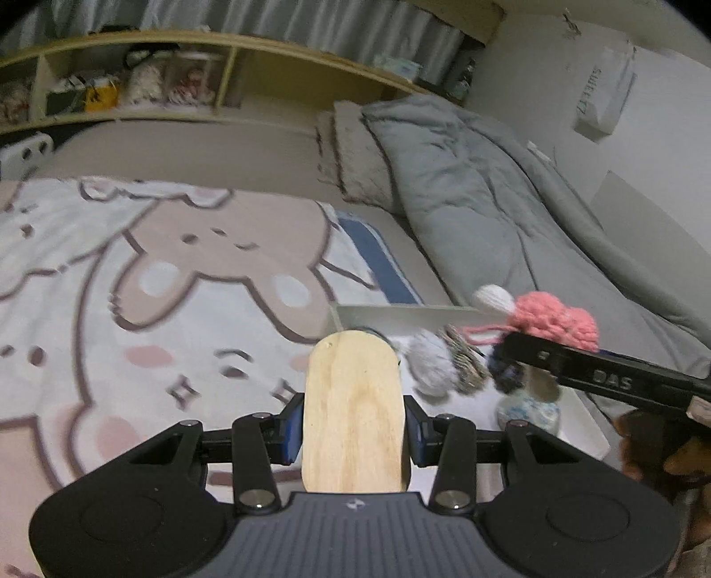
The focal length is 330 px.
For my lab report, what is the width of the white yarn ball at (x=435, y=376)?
Approx. 4.7 cm

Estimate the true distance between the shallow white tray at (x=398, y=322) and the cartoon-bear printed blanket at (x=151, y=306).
Approx. 29.0 cm

